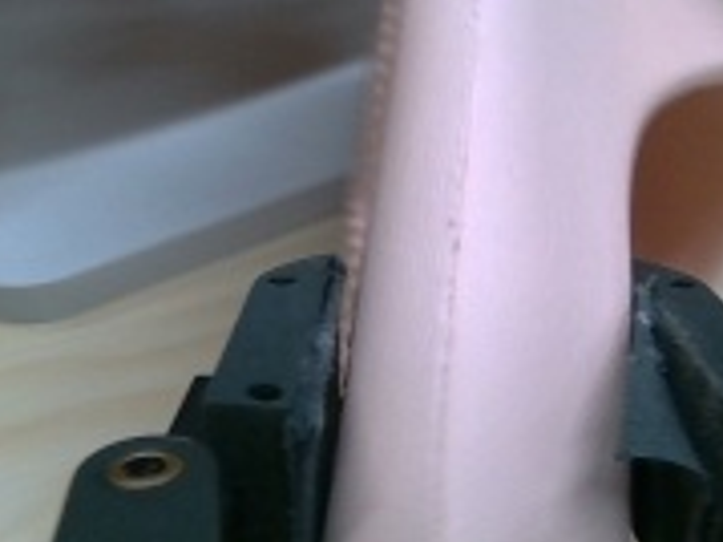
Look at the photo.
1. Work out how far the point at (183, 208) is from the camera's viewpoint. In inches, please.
9 inches
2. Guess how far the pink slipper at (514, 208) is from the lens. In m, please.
0.10 meters
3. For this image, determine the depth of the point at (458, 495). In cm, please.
8 centimeters
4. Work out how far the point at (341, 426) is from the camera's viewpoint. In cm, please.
9 centimeters
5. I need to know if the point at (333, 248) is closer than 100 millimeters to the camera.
no
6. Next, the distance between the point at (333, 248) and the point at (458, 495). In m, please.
0.17 meters
